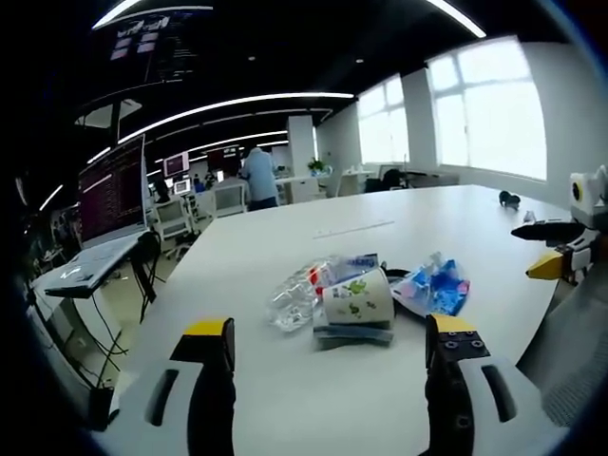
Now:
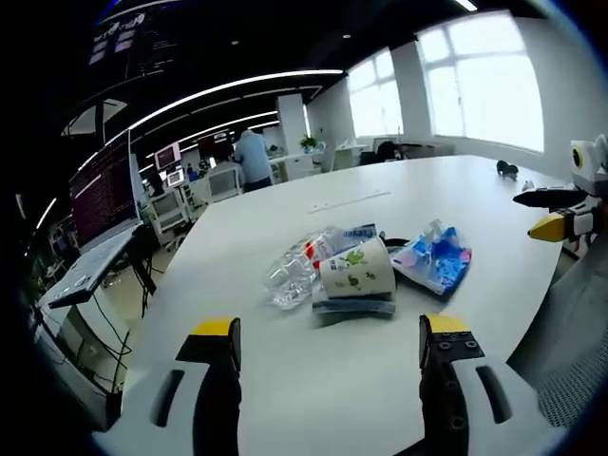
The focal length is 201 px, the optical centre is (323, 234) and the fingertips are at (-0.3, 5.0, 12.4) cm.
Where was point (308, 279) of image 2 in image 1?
[310, 304]
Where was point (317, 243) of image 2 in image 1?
[321, 270]
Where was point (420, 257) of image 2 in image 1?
[419, 289]
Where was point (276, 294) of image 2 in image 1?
[278, 315]
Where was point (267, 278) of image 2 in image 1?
[270, 301]
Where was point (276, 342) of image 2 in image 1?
[276, 362]
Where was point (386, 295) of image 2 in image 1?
[384, 324]
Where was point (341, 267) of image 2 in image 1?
[343, 295]
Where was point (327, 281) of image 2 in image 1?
[329, 308]
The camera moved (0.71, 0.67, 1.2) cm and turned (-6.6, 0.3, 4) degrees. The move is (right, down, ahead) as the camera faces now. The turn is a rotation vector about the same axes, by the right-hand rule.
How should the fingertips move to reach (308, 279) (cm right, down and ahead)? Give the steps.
In image 1: (310, 304)
Lens distortion: small
With the camera's turn undone = (310, 304) rotated by (6.6, -0.3, -4) degrees = (313, 280)
Disparity in x = 313 - 308 = 5 px, too small to triangulate
Estimated depth: about 28.5 cm
Right of the camera: about -2.3 cm
Down from the camera: about 6.6 cm
Offset = (right, down, depth) - fingertips = (-2.3, 6.6, 28.5) - (-0.3, 5.0, 12.4) = (-2.0, 1.6, 16.1) cm
Between the fingers? no
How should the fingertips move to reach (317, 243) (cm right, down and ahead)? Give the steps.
In image 1: (321, 270)
Lens distortion: small
With the camera's turn undone = (321, 270) rotated by (6.6, -0.3, -4) degrees = (322, 247)
Disparity in x = 322 - 317 = 5 px, too small to triangulate
Estimated depth: about 30.6 cm
Right of the camera = (x - centre x) * depth / focal length = (317 - 323) * 30.6 / 201 = -0.9 cm
Down from the camera = (y - centre y) * depth / focal length = (243 - 234) * 30.6 / 201 = 1.4 cm
Offset = (right, down, depth) - fingertips = (-0.9, 1.4, 30.6) - (-0.3, 5.0, 12.4) = (-0.6, -3.6, 18.2) cm
Between the fingers? no
